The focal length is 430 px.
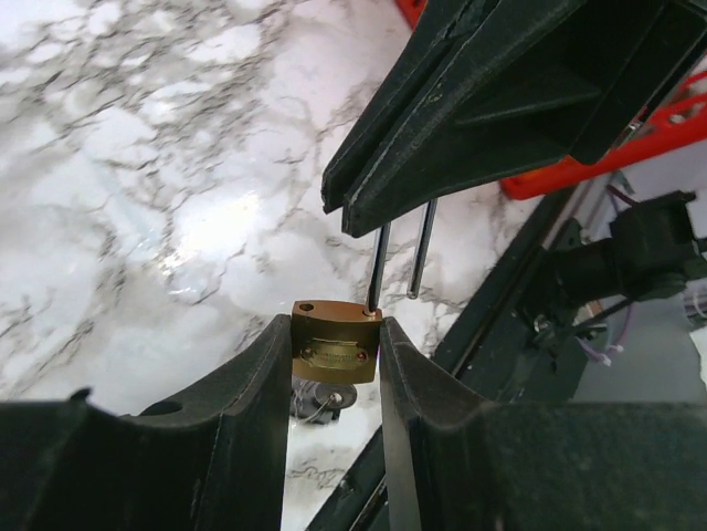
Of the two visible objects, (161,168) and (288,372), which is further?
(161,168)

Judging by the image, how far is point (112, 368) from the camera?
0.742 ft

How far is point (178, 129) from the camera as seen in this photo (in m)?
0.286

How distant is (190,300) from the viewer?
0.850ft

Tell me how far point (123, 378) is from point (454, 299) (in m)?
0.271

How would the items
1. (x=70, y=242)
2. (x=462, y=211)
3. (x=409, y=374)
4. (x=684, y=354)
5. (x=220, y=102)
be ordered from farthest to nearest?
(x=684, y=354) → (x=462, y=211) → (x=220, y=102) → (x=70, y=242) → (x=409, y=374)

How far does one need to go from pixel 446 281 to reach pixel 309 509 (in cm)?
33.9

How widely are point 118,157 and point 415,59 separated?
22.2 centimetres

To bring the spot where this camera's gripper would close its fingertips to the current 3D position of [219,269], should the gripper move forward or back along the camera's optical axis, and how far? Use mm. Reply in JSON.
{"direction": "forward", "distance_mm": 126}

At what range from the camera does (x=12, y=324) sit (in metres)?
0.207

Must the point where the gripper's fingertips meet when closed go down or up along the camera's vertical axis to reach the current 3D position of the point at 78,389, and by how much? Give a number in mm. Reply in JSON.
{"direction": "down", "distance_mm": 41}

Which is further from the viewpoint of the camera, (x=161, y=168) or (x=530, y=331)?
(x=530, y=331)

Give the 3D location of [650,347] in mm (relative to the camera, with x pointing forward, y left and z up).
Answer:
(582, -399, -105)

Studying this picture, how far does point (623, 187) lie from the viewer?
68.4cm

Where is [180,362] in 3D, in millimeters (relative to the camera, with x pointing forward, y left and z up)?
(246, 100, -52)

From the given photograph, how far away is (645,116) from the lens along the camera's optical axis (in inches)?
5.16

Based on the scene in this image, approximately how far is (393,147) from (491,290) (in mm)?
347

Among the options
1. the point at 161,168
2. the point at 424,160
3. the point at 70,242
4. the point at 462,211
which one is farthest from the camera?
the point at 462,211

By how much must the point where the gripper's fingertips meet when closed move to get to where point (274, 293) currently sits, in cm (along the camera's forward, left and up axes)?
(14.3, 4.9, 0.3)

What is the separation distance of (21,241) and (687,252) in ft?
1.581

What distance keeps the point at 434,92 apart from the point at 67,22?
0.278 m

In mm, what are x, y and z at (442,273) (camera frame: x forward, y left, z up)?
(393, -78, -3)

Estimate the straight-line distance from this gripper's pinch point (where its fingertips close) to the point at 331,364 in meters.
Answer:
0.050

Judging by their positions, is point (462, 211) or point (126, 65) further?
point (462, 211)

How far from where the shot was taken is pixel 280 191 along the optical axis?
318mm

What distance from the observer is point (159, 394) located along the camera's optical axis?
9.26 inches

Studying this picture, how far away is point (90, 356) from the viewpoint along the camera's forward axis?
22.2 cm
